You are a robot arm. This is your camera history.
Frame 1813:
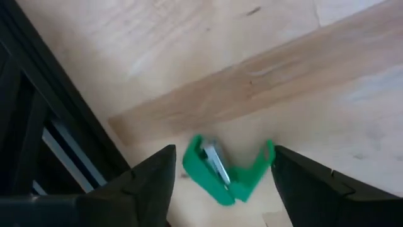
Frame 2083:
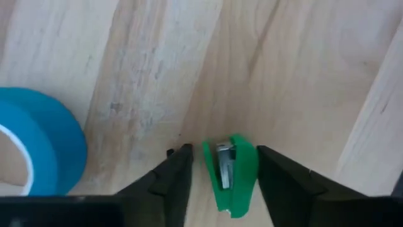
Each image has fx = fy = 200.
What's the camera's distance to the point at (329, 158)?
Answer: Approximately 9.8 centimeters
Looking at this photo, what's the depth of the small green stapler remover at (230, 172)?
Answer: Approximately 8.8 centimeters
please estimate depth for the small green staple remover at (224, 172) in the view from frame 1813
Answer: Approximately 10.9 centimeters
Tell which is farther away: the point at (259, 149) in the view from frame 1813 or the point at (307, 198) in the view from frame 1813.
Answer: The point at (259, 149) in the view from frame 1813
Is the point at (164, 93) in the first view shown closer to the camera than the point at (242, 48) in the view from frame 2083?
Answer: No
